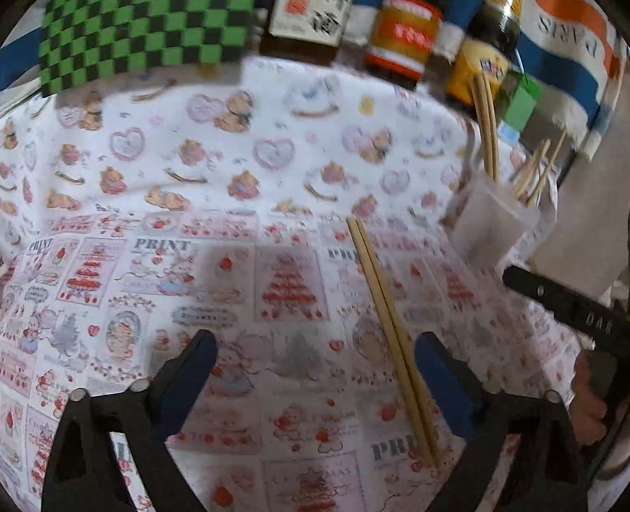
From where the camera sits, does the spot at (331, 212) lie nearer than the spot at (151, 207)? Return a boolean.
false
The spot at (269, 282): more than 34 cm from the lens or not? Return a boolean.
false
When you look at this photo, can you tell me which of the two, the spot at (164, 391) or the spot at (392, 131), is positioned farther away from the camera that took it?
the spot at (392, 131)
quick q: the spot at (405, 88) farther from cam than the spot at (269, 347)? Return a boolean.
true
